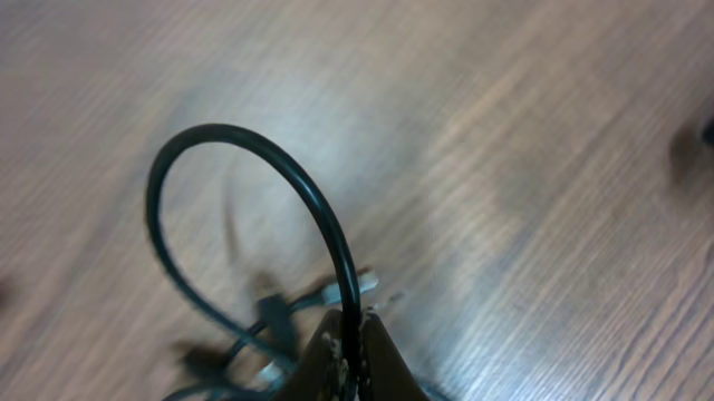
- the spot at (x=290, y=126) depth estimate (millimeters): 200
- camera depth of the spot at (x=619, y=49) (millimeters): 208
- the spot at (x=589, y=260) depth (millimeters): 208
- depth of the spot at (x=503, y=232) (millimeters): 205
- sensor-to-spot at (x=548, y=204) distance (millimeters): 206
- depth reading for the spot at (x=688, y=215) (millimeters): 210
